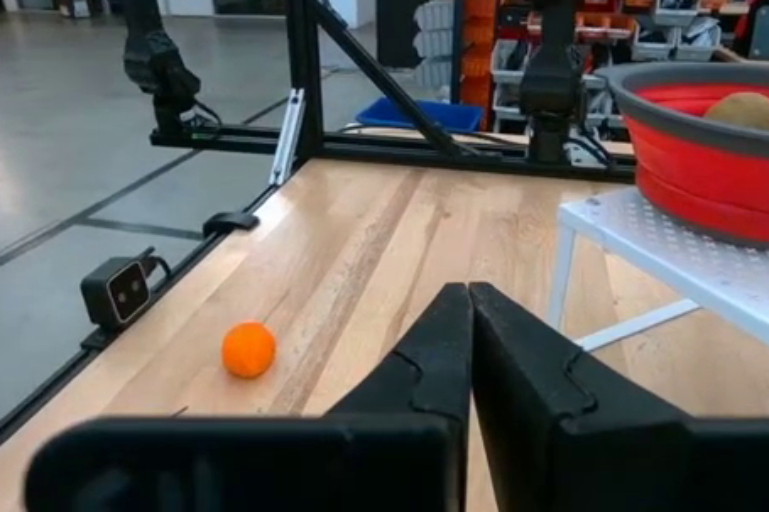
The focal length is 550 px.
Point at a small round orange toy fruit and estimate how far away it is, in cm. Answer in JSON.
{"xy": [249, 345], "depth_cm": 41.5}
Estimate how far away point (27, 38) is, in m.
5.364
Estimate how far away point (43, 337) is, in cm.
168.6
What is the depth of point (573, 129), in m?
0.800
